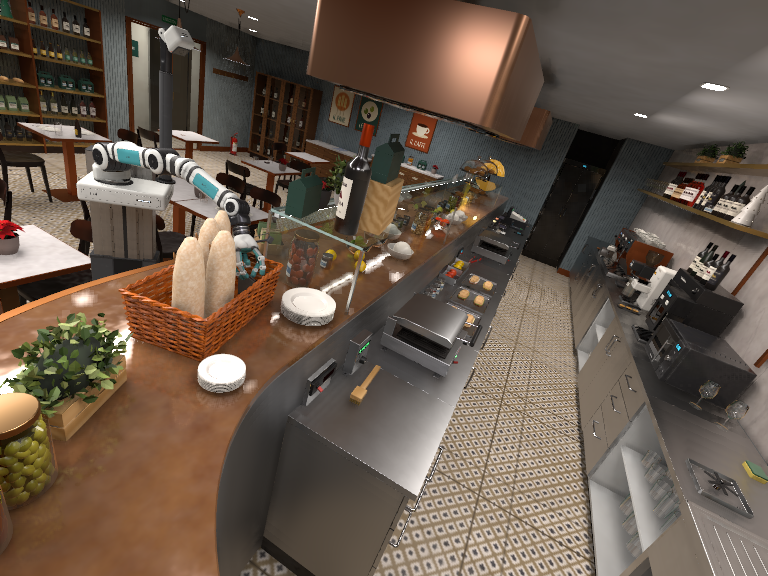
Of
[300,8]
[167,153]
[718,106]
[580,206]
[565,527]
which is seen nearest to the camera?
[167,153]

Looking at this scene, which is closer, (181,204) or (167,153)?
(167,153)

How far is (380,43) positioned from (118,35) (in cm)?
741.1

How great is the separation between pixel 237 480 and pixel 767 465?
2.583m

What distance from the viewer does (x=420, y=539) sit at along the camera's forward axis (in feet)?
6.437

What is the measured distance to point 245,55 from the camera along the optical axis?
27.312 feet

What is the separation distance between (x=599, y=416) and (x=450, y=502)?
1.381m

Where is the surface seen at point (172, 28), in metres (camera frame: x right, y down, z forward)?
(-0.865, -1.062, 1.493)

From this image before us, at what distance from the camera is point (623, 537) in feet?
7.115

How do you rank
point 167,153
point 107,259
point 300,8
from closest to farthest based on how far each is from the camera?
1. point 167,153
2. point 107,259
3. point 300,8

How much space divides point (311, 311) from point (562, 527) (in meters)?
2.141

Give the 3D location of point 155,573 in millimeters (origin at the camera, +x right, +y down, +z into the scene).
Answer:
(-393, 491, 628)

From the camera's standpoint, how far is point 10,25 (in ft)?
16.186

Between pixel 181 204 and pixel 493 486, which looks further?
pixel 181 204

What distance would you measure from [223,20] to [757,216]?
27.930 ft

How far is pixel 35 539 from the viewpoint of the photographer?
62.5cm

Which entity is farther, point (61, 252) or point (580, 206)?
point (580, 206)

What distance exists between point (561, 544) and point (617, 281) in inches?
121.68

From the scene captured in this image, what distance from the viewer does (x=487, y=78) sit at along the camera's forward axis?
1061 millimetres

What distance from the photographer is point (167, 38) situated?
59.57 inches

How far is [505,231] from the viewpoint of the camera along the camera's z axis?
516.8 centimetres

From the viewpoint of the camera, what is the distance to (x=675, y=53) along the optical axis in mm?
1851

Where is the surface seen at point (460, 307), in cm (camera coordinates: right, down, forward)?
(53.0, 13.5, 252.9)
